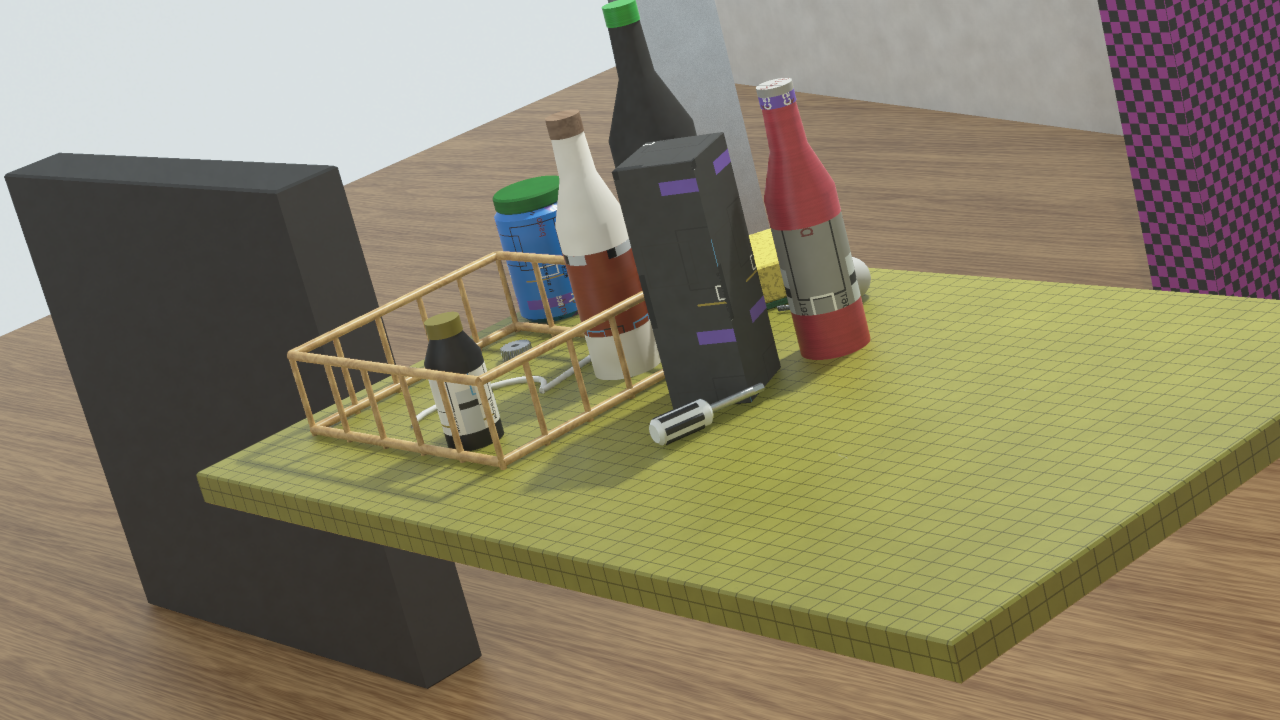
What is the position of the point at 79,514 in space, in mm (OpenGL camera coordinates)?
(-1149, -317, -5237)

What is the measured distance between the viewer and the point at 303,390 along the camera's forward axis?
2.249m

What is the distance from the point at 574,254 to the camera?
2171mm

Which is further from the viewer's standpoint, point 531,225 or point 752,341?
point 531,225

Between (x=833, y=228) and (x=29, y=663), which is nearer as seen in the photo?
(x=833, y=228)

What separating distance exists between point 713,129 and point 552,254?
72.35 inches

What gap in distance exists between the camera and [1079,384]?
1926 mm

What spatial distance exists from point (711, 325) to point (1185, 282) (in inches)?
99.83

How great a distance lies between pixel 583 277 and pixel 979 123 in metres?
4.317

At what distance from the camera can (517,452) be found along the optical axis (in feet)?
6.782

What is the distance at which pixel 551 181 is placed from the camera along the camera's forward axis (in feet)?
7.867

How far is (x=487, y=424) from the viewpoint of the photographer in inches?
83.52

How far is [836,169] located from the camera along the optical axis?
6293 millimetres

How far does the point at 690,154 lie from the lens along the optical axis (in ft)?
6.622

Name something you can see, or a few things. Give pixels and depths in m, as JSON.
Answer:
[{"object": "jar", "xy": [534, 235], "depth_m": 2.374}]

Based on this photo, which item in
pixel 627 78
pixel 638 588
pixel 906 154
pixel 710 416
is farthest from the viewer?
pixel 906 154

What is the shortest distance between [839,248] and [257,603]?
2.427m

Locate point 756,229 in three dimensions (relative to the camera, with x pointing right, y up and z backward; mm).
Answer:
(195, 218, -4268)
